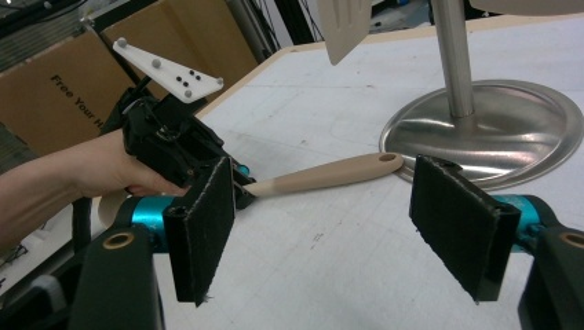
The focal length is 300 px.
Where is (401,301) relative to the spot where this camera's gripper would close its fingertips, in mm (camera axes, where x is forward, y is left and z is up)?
(66, -56, -76)

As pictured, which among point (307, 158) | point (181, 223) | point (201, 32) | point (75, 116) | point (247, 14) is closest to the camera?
point (181, 223)

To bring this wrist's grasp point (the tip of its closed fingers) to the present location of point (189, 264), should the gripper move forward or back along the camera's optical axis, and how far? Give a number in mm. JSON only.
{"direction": "back", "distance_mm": 45}

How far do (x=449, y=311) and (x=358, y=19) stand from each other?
0.229 meters

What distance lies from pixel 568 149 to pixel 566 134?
14 millimetres

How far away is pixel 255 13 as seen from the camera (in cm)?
137.1

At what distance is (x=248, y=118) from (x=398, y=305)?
14.59 inches

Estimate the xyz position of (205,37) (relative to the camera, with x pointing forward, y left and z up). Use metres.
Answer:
(1.880, 0.544, 0.797)

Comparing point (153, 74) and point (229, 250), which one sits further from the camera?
point (229, 250)

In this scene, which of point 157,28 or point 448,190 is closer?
point 448,190

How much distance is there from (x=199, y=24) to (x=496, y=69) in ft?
6.211

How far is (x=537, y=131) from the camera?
0.701ft

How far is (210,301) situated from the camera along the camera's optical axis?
0.240 metres

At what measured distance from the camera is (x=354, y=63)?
46.4 centimetres

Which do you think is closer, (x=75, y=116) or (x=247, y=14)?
(x=75, y=116)

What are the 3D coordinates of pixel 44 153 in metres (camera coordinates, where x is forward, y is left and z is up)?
(1.556, 1.297, 0.056)

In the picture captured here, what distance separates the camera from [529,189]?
19.5 cm

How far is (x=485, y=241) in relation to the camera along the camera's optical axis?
68 millimetres

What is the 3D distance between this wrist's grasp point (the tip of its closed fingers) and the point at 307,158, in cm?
21.7

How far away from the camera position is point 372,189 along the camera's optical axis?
0.838ft

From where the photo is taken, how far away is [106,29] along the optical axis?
63.42 inches

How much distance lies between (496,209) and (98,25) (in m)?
2.138

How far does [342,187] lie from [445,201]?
189mm

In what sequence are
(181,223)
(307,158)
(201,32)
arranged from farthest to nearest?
1. (201,32)
2. (307,158)
3. (181,223)

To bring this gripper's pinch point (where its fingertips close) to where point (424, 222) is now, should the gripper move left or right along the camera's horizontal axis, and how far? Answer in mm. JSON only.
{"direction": "right", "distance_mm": 33}

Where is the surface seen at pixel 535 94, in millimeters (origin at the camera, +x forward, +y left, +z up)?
(244, -199, 57)

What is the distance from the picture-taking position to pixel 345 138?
32.7 cm
